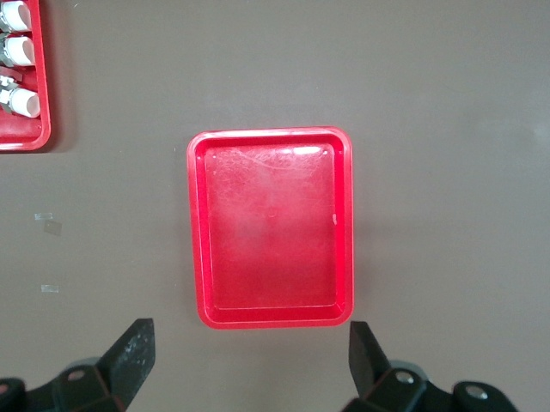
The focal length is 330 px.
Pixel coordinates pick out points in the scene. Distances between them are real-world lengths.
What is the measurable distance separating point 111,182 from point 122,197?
0.033m

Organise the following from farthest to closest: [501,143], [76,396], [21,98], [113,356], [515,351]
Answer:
[515,351], [501,143], [21,98], [113,356], [76,396]

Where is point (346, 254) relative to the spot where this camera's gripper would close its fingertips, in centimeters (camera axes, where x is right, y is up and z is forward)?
(12.8, -2.0, 39.6)

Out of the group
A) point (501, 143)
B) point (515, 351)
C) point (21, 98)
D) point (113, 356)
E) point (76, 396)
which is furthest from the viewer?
point (515, 351)

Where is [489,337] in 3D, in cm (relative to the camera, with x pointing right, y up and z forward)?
(38.2, -23.5, 59.2)

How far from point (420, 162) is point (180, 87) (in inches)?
16.60

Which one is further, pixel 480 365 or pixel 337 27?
pixel 480 365

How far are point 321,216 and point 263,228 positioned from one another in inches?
4.03

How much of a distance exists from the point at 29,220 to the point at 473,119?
30.92 inches

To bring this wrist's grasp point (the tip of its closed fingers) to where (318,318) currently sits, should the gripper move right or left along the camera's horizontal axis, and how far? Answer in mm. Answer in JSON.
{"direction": "right", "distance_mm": 81}

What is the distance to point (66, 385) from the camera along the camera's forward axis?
0.101 metres

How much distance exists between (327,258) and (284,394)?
26.9 centimetres

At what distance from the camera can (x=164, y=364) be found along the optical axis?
60.7 cm

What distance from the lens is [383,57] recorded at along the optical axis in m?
0.542

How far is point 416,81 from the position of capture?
1.790 ft

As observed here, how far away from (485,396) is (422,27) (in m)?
0.590

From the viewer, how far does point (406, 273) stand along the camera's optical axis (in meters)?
0.582

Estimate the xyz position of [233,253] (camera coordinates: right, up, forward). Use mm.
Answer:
(-76, -81, 581)

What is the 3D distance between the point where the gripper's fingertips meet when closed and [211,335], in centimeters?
48.0

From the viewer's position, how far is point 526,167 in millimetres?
558

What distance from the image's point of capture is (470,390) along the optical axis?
3.82 inches

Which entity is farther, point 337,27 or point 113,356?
point 337,27

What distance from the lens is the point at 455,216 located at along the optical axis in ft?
1.868

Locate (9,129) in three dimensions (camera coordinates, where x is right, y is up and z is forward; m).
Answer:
(-0.455, 0.133, 0.559)

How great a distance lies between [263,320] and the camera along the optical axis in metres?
0.568

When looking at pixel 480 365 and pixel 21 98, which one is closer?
pixel 21 98

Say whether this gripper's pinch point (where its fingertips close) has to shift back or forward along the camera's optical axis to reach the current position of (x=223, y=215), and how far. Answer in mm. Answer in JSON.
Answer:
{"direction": "forward", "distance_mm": 409}
